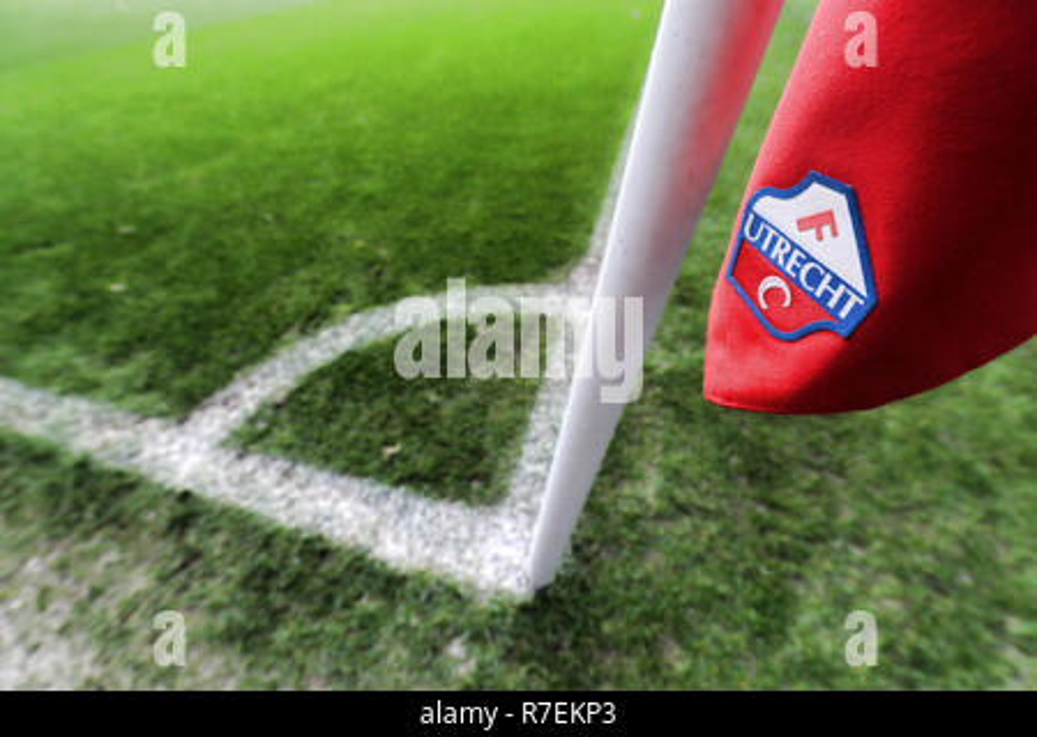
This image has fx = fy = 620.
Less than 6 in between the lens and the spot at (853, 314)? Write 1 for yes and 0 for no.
0
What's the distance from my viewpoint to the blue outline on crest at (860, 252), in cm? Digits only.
28.2
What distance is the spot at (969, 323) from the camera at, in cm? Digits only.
28.1
